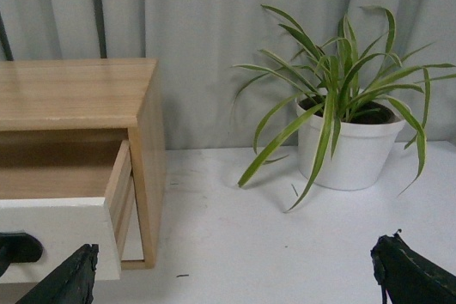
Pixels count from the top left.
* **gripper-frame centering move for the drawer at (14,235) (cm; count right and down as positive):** -13.5, 9.0
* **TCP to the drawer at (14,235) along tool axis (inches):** 4.3
